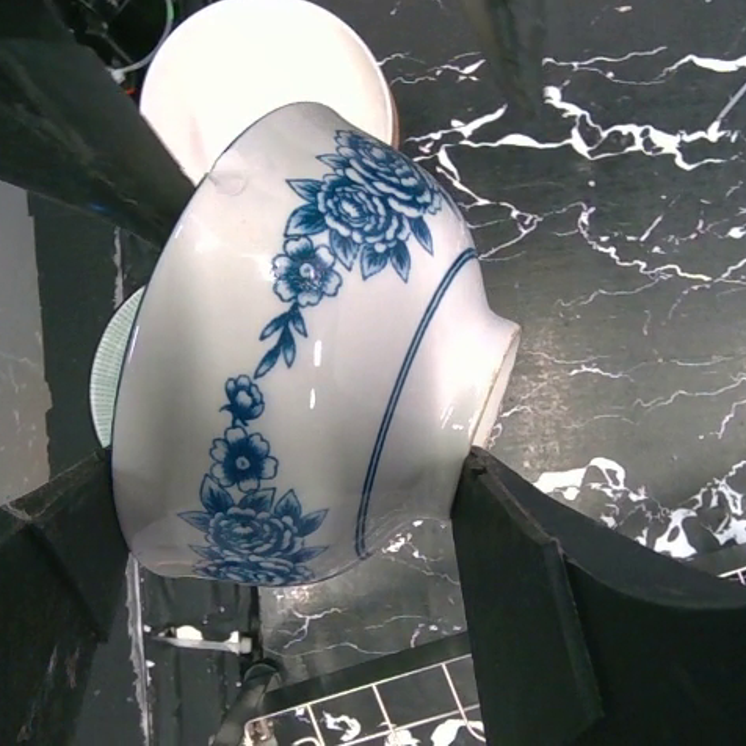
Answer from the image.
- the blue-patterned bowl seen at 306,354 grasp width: 6.9cm.
